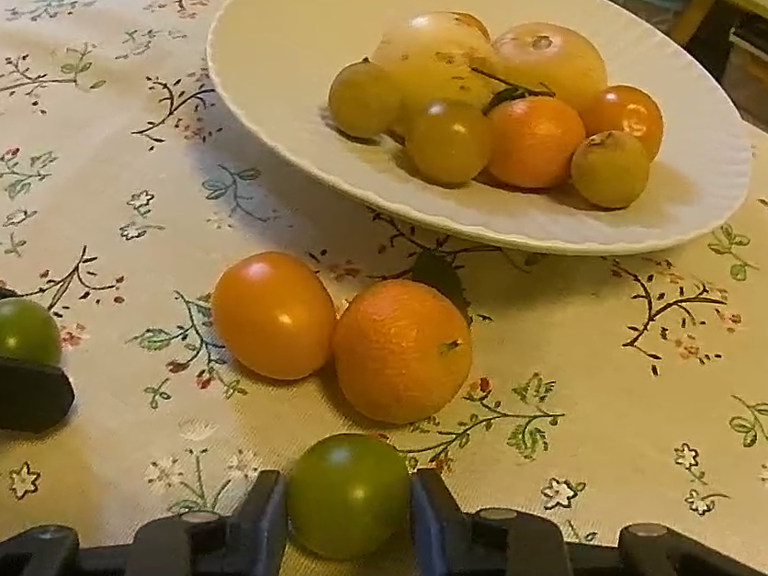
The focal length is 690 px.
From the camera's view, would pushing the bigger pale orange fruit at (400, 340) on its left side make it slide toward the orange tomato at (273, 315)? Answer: no
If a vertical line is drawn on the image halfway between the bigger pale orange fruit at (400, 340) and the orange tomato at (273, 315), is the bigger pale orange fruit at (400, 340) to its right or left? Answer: right
